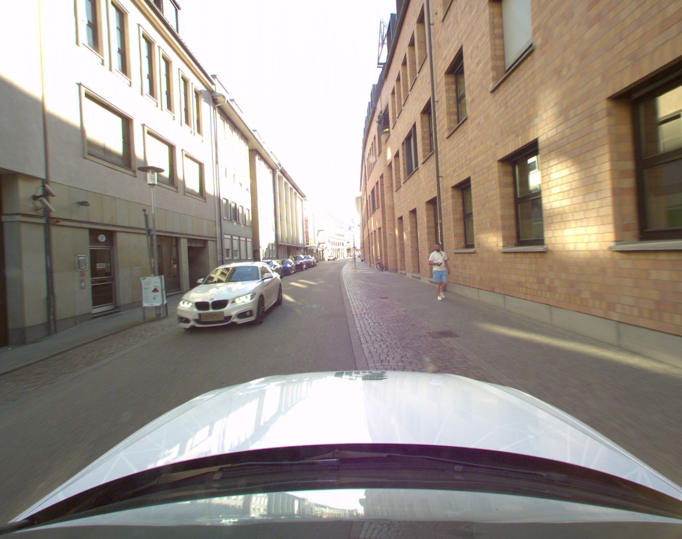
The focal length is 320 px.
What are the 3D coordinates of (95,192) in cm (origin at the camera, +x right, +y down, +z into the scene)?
(-785, -247, 1051)

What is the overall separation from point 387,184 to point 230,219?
1110 centimetres

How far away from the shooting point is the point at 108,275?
37.4 feet

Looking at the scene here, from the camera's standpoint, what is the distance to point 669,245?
3487 millimetres

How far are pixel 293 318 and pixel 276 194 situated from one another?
102 ft

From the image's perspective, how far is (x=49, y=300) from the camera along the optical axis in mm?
8839

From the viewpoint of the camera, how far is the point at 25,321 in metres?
8.27

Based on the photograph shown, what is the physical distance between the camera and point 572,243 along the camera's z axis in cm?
508

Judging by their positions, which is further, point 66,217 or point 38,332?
point 66,217

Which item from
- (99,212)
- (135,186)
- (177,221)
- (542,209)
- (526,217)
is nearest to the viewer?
(542,209)

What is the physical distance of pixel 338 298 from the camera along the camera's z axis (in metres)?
11.1

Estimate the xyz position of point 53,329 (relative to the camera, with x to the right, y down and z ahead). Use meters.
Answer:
(-7.58, 1.54, 8.93)

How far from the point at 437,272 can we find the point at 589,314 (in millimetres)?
4855

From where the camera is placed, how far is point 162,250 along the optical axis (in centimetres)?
1437

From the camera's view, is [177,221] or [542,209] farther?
[177,221]

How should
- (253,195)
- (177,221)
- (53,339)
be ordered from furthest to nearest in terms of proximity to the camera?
1. (253,195)
2. (177,221)
3. (53,339)

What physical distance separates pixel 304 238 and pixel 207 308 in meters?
51.4

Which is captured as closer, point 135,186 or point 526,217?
point 526,217

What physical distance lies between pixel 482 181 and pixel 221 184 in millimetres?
17404

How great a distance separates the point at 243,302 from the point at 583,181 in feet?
22.1

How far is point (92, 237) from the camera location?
10.5 m

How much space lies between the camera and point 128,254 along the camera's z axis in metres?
12.0

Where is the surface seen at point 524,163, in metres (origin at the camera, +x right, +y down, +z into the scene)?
(4.48, -2.54, 7.34)
